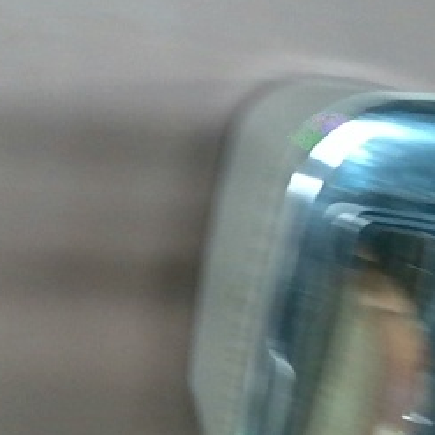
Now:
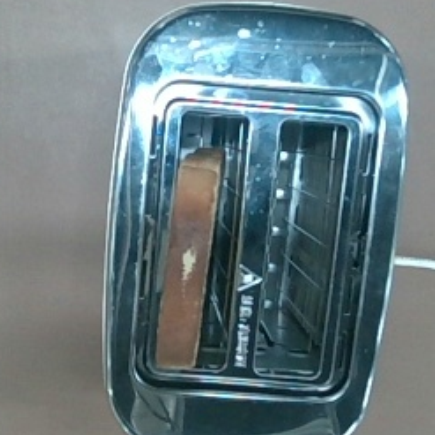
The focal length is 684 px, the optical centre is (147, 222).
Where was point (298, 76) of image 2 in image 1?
out of view
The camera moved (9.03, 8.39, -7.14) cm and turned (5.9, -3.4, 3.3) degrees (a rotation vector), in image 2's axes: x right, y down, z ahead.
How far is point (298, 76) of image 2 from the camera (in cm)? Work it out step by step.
Same point in image 1: out of view, so can't triangulate
Depth ≈ 35.0 cm
